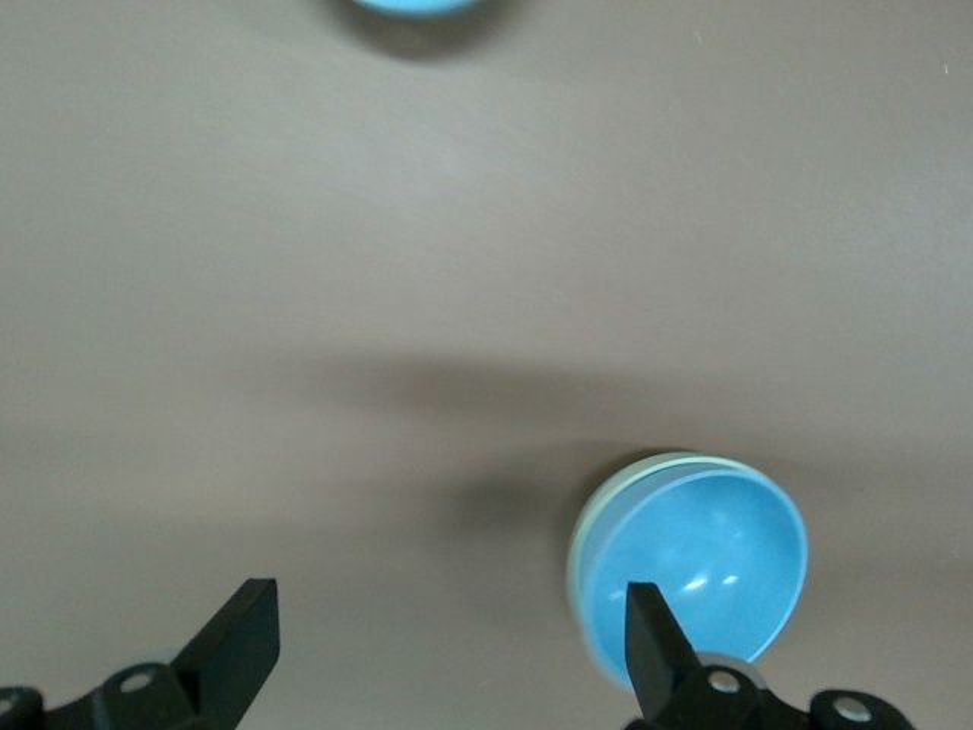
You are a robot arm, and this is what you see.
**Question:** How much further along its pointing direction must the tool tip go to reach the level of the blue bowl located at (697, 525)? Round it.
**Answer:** 19cm

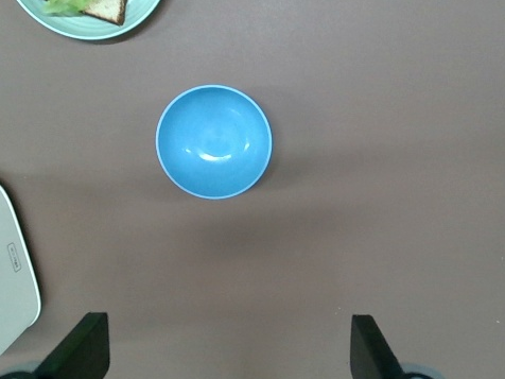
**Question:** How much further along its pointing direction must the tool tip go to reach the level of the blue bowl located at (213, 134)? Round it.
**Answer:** 36cm

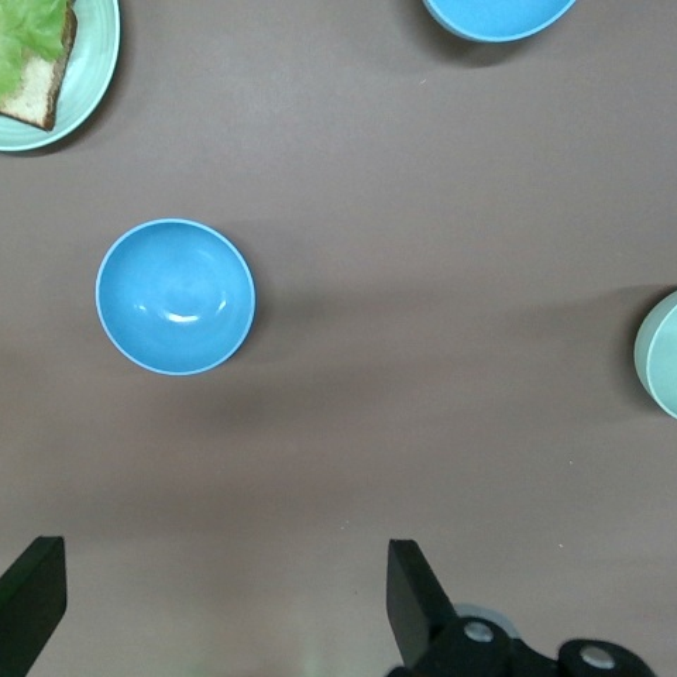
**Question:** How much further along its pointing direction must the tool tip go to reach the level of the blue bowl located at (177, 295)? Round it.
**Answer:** 34cm

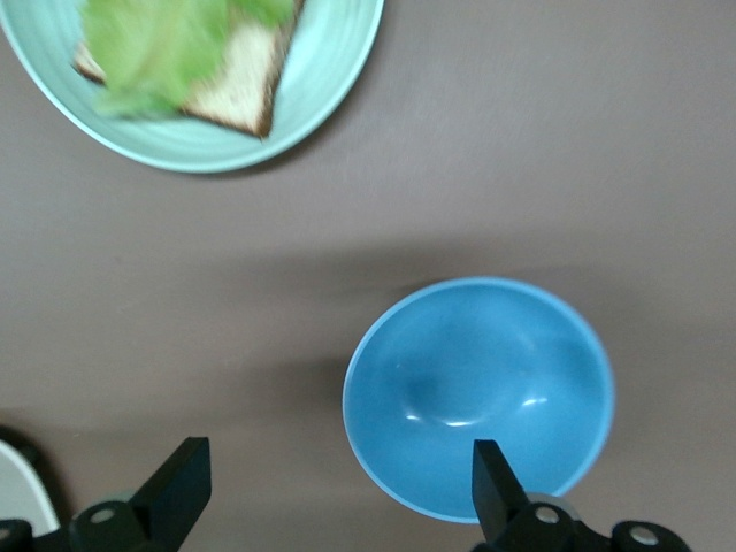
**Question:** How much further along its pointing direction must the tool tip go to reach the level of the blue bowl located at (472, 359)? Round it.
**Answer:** 10cm

